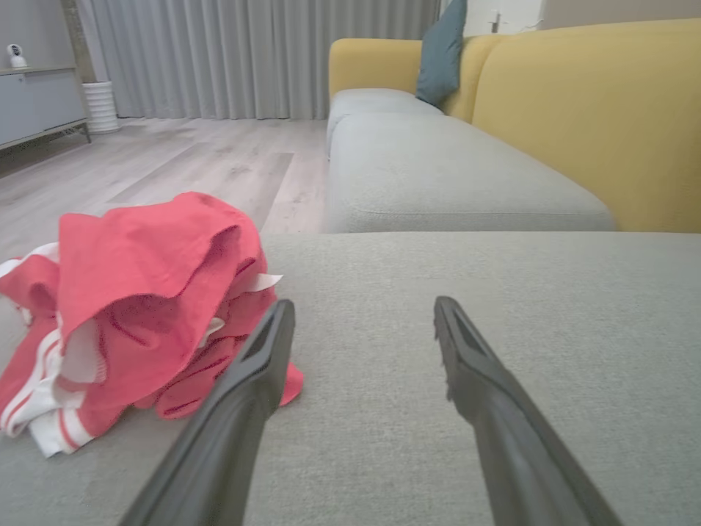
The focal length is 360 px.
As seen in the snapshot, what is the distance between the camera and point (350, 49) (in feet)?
8.69

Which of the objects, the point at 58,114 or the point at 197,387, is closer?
the point at 197,387

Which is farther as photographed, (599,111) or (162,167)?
(162,167)

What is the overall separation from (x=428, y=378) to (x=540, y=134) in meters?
1.03

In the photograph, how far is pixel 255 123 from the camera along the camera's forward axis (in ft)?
11.37

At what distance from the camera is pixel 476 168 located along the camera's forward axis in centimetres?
77.6

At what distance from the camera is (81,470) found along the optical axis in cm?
20.8

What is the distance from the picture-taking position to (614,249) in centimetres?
42.8

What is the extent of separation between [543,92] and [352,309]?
1.04 m

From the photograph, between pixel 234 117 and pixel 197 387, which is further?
pixel 234 117

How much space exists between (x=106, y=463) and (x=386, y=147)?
0.89 m

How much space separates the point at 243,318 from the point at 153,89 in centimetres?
409.9

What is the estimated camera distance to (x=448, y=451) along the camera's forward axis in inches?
8.25

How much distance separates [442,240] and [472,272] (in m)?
0.10

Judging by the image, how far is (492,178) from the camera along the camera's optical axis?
0.74 metres

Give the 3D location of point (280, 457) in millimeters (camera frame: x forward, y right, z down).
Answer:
(210, -42, 116)

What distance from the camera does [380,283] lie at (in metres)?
0.36

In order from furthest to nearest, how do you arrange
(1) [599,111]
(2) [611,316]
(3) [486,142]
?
(3) [486,142]
(1) [599,111]
(2) [611,316]

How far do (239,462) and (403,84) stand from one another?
2.98 m

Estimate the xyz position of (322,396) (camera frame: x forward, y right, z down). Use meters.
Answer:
(0.244, -0.019, 0.092)

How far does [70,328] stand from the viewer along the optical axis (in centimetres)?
18.4

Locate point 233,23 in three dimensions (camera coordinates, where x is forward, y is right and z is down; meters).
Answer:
(3.291, -1.055, -2.156)

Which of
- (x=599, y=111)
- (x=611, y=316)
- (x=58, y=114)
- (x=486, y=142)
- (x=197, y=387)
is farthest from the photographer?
(x=58, y=114)
